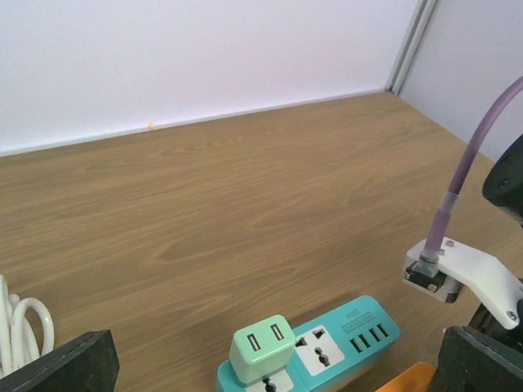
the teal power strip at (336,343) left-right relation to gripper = right
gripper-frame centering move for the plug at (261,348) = left 10 mm; down 105 mm
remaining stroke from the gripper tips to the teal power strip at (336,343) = 153 mm
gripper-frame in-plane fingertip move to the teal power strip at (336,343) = right 50 mm; down 145 mm
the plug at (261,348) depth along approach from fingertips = 107 mm
